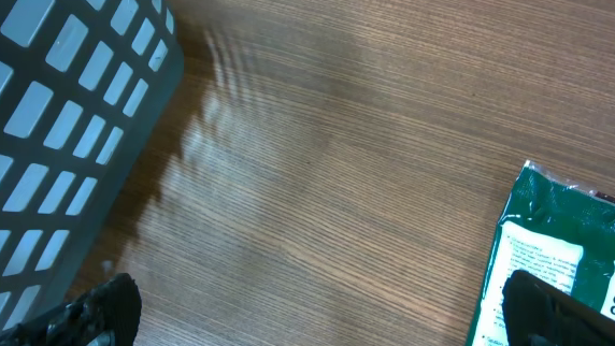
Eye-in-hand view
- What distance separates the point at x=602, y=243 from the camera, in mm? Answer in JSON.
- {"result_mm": 223}
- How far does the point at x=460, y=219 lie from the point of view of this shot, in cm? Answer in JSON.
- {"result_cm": 25.0}
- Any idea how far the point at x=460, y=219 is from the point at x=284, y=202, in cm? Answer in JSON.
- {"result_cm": 13.1}
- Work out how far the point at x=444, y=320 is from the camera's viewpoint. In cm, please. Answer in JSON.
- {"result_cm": 23.6}
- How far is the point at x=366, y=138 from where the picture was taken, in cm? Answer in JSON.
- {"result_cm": 27.2}
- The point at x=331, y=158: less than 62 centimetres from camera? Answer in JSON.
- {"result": true}
